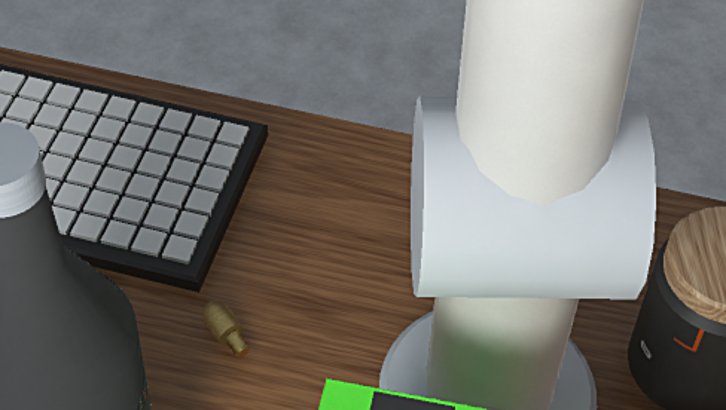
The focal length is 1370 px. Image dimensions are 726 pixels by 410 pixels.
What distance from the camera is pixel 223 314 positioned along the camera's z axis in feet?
2.59

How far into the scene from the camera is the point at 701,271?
0.70 meters

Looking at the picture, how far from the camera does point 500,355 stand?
65.4cm

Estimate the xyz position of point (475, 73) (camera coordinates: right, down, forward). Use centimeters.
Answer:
(4.5, -5.3, 54.7)

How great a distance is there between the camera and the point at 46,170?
0.85 metres

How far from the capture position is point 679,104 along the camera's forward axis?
1.91 m

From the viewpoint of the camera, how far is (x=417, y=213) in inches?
23.97

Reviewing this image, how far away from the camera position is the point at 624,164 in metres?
0.57

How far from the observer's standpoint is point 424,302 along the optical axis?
32.18 inches

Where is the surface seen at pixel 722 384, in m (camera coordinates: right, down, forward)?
(0.194, 0.097, 0.736)

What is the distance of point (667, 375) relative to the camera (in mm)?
747

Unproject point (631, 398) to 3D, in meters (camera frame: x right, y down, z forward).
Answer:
(0.153, 0.111, 0.779)
